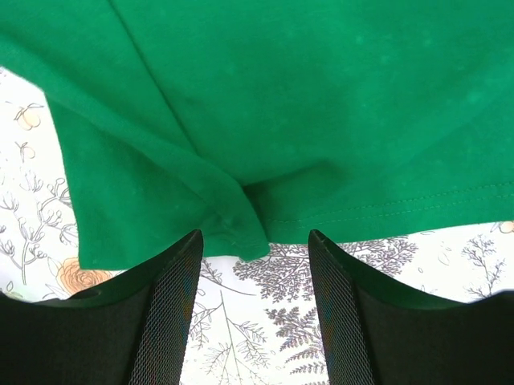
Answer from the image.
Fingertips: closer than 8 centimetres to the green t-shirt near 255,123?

Yep

